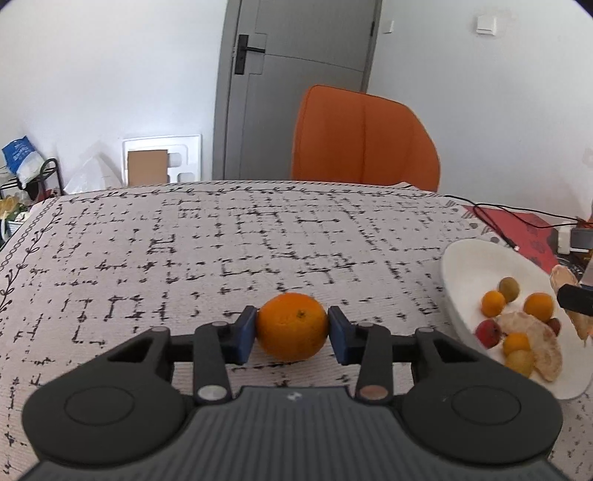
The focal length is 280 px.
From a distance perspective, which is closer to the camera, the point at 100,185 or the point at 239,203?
the point at 239,203

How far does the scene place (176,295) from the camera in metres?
0.19

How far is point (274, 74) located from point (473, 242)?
1431 mm

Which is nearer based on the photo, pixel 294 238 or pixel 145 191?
pixel 294 238

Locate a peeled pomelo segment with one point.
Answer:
[533, 333]

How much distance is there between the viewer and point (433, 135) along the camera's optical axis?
1.04 m

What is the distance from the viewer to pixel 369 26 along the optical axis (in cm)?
122.1

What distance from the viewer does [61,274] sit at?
0.18 metres

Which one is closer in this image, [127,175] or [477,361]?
[477,361]

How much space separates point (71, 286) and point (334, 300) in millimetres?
219

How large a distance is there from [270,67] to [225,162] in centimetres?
61.0

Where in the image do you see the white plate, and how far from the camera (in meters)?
[470, 266], 0.241 meters

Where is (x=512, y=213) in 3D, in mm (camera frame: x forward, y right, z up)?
(521, 538, 83)

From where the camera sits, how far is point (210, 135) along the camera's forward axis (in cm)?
139.7

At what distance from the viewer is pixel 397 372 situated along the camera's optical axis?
6.31 inches

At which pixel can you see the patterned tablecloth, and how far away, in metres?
[259,240], 0.261 metres

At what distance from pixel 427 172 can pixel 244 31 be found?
1.19 meters

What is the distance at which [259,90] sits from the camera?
4.348 feet

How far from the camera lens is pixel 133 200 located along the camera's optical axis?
0.986 ft

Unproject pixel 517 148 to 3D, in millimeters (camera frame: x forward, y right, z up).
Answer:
(656, 749, 331)
